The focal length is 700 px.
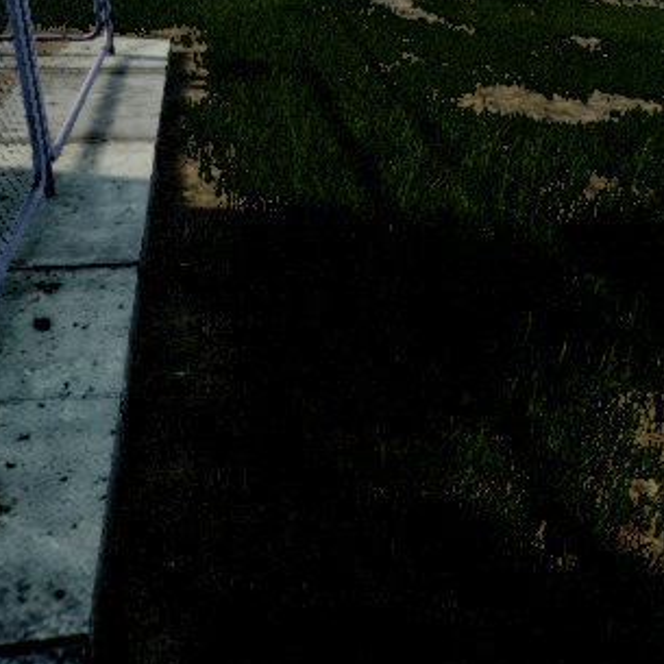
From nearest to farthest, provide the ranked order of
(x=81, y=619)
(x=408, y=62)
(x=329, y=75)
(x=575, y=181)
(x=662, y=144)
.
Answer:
(x=81, y=619) → (x=575, y=181) → (x=662, y=144) → (x=329, y=75) → (x=408, y=62)

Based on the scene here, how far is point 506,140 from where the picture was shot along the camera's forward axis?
18.8 feet

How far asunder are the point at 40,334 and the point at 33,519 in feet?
3.44

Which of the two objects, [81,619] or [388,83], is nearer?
[81,619]

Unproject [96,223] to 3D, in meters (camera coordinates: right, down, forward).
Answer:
(-1.36, -0.65, 3.99)

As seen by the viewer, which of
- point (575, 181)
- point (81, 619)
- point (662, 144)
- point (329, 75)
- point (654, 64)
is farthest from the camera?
point (654, 64)

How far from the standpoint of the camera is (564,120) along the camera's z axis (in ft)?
21.5

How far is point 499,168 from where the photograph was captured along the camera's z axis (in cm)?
501

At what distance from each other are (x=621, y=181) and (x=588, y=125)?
3.64 feet

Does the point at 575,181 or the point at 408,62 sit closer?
the point at 575,181

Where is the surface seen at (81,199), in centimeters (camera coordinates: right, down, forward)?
(-155, -84, 425)

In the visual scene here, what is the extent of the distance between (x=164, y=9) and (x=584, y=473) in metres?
8.87

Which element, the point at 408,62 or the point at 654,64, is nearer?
the point at 408,62

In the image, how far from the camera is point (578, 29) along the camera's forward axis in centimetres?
975

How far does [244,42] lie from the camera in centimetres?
772

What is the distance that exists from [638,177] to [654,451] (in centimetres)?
309

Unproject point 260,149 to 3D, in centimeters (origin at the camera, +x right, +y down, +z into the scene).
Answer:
(-56, -143, 525)

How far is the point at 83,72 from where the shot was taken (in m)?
6.59

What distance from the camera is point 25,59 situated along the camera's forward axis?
145 inches

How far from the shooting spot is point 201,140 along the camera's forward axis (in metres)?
5.43

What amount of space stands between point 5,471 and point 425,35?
24.4ft

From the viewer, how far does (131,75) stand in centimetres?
660

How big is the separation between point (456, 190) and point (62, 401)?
302 cm
